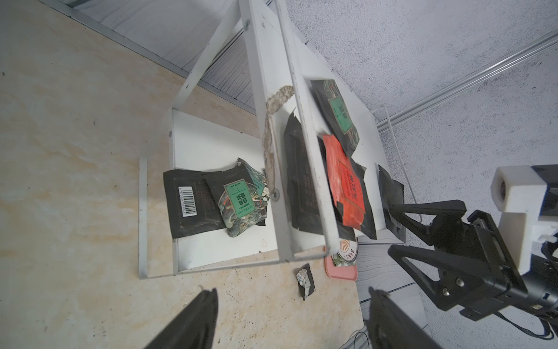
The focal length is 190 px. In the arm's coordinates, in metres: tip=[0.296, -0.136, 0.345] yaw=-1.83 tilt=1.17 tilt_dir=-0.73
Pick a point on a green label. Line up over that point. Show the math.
Green label: pixel (237, 188)
Going straight down, the gripper lands at: (127, 299)
Error right in the image ~ 0.058 m
Error up in the image ~ 0.132 m
Image right, in the arm's axes = (cos(yaw), sin(yaw)) = (cos(-1.83), sin(-1.83)) = (-0.256, -0.967)
Image up, in the arm's axes = (-sin(yaw), cos(yaw)) = (0.967, -0.256)
Move = error right * image right + error up * image up = 0.058 * (-0.256, -0.967) + 0.132 * (0.967, -0.256) = (0.113, -0.090) m
New position = tip + move = (0.296, -0.136) + (0.113, -0.090) = (0.409, -0.226) m
Length of the move = sqrt(0.113**2 + (-0.090)**2) = 0.144 m
Already lined up (within 0.02 m)? 0.144 >= 0.02, so no
